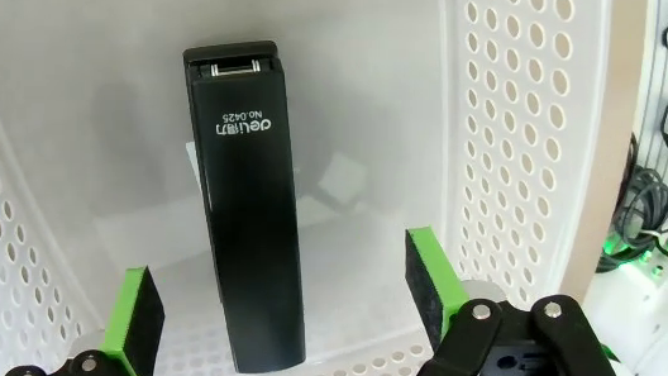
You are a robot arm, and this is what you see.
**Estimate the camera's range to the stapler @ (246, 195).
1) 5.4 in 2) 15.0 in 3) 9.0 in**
1

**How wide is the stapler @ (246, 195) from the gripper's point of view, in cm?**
2.8 cm

